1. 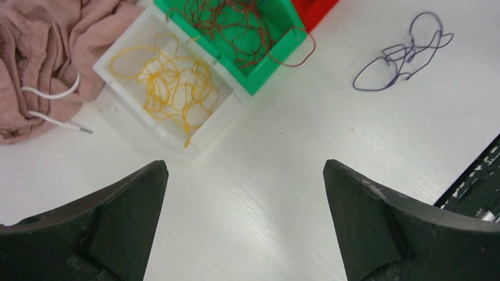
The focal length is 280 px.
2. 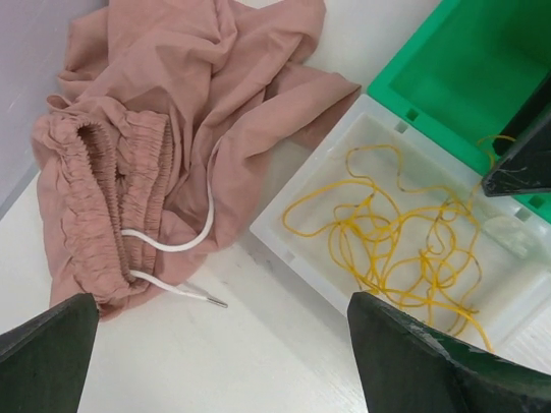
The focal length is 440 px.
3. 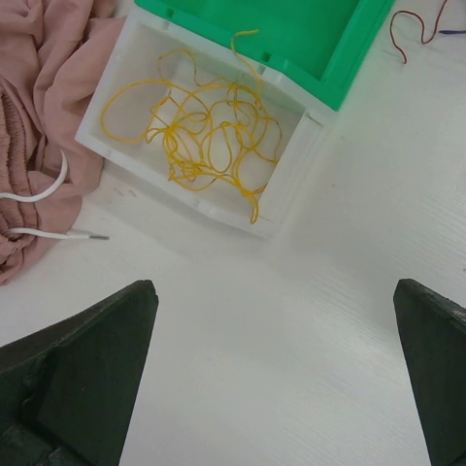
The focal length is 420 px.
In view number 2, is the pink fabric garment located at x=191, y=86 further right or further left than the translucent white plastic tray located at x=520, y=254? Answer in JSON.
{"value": "left"}
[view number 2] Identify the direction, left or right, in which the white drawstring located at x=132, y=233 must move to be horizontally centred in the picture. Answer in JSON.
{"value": "right"}
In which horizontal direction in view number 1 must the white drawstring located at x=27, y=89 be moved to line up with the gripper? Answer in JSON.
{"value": "right"}
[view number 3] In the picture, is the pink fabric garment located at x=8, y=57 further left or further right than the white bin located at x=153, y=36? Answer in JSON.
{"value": "left"}
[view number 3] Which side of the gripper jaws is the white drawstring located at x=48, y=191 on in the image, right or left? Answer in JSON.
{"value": "left"}
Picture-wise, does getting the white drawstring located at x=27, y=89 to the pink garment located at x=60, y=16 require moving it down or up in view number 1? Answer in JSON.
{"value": "up"}
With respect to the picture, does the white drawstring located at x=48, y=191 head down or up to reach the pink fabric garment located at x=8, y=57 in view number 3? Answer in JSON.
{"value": "up"}
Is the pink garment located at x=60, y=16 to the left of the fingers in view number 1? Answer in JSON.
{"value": true}
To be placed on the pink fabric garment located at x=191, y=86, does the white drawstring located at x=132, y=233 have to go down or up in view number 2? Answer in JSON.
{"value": "up"}
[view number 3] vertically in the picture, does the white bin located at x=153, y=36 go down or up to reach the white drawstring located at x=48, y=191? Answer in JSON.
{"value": "down"}
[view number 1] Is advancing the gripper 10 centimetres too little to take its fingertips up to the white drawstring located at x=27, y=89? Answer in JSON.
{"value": true}
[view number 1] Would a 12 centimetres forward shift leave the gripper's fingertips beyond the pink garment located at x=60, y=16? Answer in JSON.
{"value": false}
